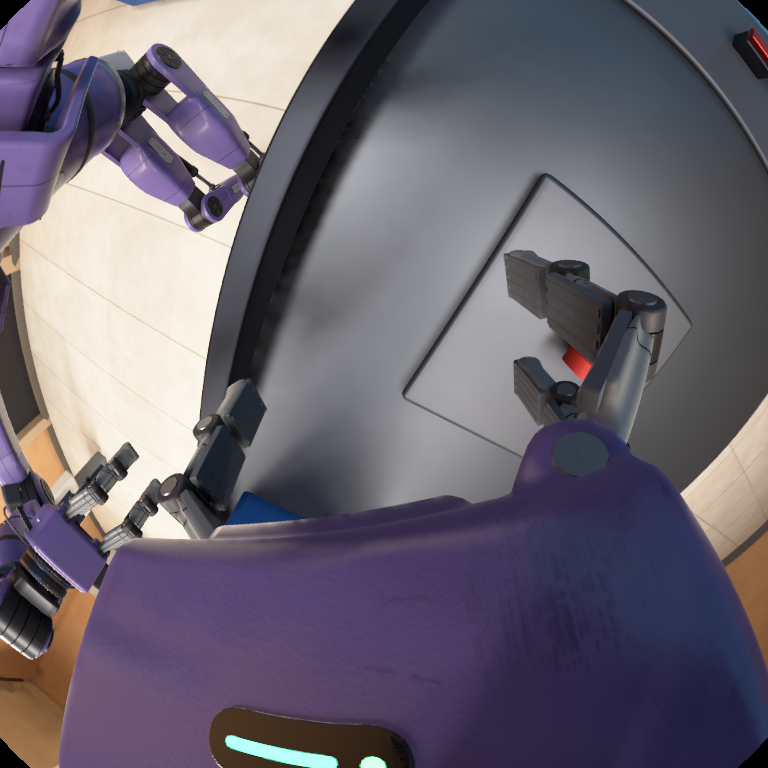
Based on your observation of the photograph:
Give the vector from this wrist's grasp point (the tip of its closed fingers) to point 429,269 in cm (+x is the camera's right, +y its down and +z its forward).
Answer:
(5.2, -11.4, 17.9)

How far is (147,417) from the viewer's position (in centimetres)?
189.8

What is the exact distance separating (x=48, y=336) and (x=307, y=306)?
329.0 cm

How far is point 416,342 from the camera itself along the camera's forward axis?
0.373m

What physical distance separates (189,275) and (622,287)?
165.9 centimetres

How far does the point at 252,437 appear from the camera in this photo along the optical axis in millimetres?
136

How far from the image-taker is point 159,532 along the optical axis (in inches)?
123.72

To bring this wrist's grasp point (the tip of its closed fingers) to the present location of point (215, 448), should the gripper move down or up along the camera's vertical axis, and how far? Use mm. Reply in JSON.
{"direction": "down", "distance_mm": 36}

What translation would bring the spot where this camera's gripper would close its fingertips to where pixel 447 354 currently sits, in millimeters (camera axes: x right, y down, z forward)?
(75, -23, 210)

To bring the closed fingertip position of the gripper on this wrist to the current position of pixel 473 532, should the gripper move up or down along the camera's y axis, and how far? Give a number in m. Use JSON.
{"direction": "down", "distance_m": 0.025}

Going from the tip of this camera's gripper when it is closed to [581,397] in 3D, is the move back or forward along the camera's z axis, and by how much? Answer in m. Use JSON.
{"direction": "back", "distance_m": 0.102}

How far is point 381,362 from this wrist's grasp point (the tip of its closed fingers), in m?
0.247

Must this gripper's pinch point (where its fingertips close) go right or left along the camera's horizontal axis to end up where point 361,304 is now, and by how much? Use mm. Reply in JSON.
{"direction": "left", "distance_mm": 24}

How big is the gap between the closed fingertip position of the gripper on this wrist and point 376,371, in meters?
0.255

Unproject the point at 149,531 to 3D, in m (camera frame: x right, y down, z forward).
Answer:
(-3.331, 2.095, 3.252)

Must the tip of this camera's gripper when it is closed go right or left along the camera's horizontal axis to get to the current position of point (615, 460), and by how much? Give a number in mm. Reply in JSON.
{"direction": "right", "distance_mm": 30}

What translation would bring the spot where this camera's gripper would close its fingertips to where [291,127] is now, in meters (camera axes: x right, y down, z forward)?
(-0.079, -0.214, 0.056)

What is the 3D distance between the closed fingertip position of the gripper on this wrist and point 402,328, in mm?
228

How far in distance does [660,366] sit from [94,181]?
8.210ft

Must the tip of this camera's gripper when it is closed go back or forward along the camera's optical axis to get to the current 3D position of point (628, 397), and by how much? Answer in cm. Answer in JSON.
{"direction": "back", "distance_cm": 10.3}
